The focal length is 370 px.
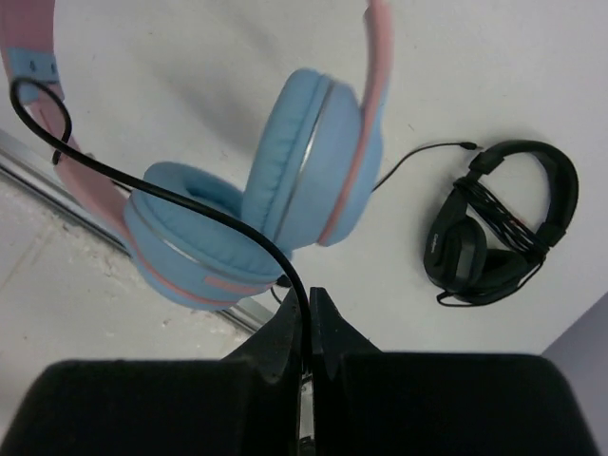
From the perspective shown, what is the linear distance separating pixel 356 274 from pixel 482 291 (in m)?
0.143

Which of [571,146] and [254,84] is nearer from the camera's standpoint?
[254,84]

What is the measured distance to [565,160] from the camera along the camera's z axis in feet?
1.368

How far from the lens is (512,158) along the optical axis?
17.33 inches

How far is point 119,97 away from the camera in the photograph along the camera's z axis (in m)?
0.358

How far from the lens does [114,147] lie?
1.221ft

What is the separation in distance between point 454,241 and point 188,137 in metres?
0.302

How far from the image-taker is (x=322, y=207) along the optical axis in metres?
0.170

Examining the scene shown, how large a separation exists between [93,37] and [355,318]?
1.364 feet

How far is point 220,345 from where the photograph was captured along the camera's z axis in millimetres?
459

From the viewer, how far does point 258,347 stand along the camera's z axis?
3.28 inches

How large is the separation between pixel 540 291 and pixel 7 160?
2.153 feet

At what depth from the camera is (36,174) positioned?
0.368m

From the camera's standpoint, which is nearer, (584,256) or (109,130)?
(109,130)

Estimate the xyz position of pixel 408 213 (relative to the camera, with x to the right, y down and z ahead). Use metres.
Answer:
(0.119, -0.021, 0.447)

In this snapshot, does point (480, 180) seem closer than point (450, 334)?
Yes

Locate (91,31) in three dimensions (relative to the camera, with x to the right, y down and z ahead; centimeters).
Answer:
(-19.8, -18.2, 33.7)

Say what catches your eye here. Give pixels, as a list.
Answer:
- thin black cable [191,203]
